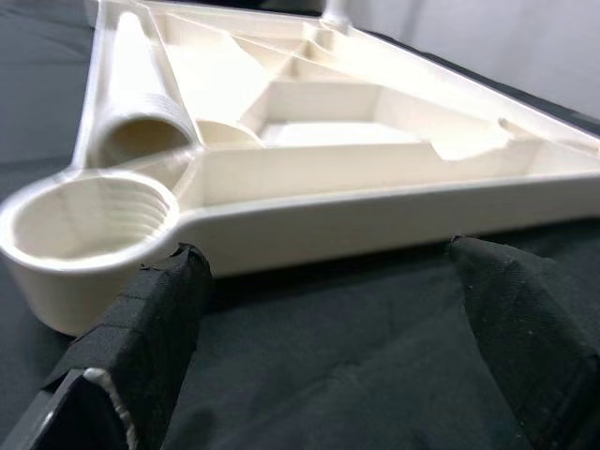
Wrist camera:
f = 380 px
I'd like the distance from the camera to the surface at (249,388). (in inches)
roughly 5.1 in
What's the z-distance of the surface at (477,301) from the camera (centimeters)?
roughly 9.0 cm
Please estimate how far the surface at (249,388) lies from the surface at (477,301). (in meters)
roughly 0.080 m
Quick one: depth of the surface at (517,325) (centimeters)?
roughly 7.6 cm
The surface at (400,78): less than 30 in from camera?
yes
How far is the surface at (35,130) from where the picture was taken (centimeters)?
roughly 25.4 cm
